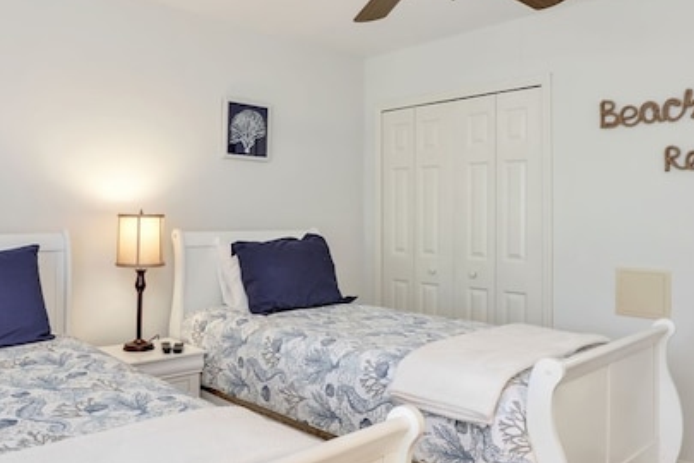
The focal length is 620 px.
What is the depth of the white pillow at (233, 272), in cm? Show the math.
Edge pixels: (221, 242), (238, 311)
Real span ≈ 39.0 cm
Span in the image = √((238 − 221)² + (311 − 242)²) = 71 px
Depth = focal length × real span / span in the image = 620 × 39.0 / 71 = 340.6 cm
